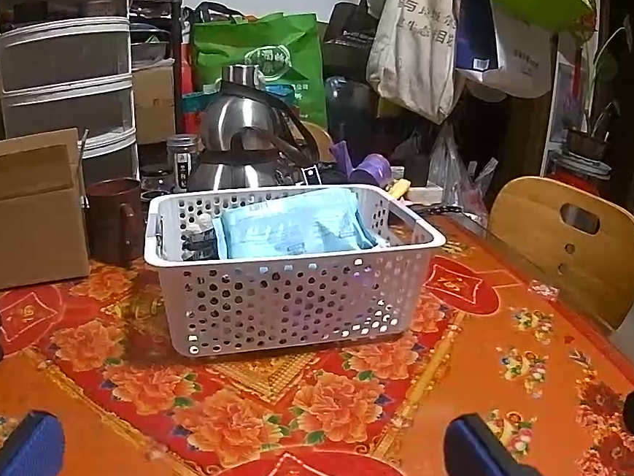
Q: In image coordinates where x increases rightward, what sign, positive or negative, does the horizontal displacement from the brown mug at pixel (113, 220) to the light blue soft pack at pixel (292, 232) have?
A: positive
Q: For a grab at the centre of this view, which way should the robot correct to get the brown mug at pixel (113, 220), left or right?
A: left
